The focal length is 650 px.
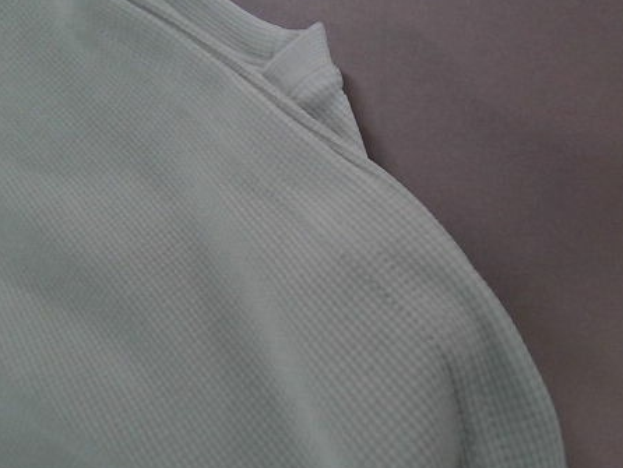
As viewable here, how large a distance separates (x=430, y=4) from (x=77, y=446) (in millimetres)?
194

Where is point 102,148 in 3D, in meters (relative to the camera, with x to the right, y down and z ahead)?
(-0.075, -0.031, 0.236)

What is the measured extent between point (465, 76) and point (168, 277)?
0.408 feet

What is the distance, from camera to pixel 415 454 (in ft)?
0.50

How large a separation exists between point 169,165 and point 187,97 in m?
0.03

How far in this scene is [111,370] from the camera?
20.7 cm

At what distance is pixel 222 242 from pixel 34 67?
0.380 feet

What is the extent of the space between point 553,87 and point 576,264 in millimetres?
62

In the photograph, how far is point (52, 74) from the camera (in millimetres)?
252

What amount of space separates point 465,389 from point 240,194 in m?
0.09

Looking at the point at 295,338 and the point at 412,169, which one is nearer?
the point at 295,338

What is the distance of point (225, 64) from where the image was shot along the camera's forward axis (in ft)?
0.76

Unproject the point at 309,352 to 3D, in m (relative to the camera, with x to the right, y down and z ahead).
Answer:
(-0.001, 0.032, 0.174)

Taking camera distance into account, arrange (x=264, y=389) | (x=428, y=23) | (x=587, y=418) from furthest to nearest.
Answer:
(x=428, y=23) → (x=587, y=418) → (x=264, y=389)

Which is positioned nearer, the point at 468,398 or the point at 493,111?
the point at 468,398

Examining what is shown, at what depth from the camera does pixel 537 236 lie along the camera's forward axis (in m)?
0.22

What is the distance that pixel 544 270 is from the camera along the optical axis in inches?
8.62

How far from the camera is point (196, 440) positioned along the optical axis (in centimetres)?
19.1

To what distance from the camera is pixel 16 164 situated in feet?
0.79

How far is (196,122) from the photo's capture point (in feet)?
0.74

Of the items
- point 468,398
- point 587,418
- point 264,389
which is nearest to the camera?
point 468,398

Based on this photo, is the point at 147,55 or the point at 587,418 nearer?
the point at 587,418

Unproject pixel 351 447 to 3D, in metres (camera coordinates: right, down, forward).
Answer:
(0.010, 0.053, 0.158)
